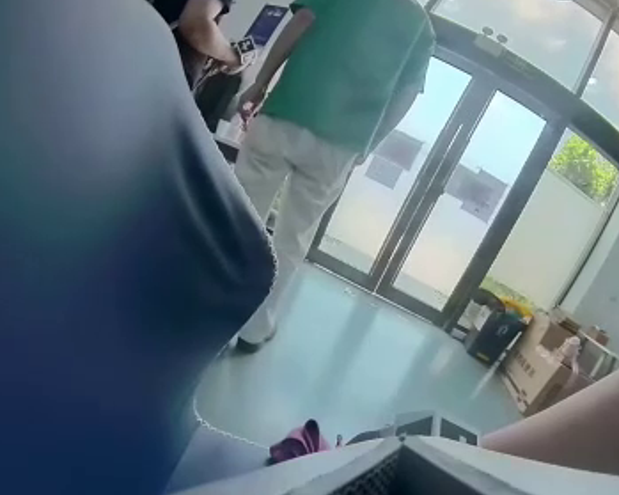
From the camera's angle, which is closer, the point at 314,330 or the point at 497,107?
the point at 314,330

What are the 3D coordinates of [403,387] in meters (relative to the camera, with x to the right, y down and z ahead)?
(0.496, 0.787, 1.301)

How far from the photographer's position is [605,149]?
163.4 cm

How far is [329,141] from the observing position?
94.9 cm

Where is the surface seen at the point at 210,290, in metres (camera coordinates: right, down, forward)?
(-0.091, 0.036, 0.250)

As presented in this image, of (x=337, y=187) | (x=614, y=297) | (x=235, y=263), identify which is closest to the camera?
(x=235, y=263)

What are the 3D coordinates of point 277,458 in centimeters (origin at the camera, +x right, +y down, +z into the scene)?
(-6.3, 27.9, 30.7)

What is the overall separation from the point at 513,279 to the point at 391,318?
1321mm

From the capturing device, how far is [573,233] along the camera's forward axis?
184.1 cm

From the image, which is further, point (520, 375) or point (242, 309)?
point (520, 375)

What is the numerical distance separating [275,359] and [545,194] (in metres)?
2.724

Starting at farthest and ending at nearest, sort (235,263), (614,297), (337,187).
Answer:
(614,297), (337,187), (235,263)

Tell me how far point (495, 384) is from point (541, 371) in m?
0.421

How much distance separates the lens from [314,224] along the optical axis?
1109mm

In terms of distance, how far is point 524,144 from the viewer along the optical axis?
200.4 centimetres

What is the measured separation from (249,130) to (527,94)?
2.629m

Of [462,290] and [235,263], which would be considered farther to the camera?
[462,290]

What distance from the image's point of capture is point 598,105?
1661mm

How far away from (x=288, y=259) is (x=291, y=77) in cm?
66.7

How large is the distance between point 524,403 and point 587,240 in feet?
6.119

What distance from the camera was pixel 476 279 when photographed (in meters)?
2.205

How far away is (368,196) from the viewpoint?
2559mm

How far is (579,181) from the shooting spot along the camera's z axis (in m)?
1.811
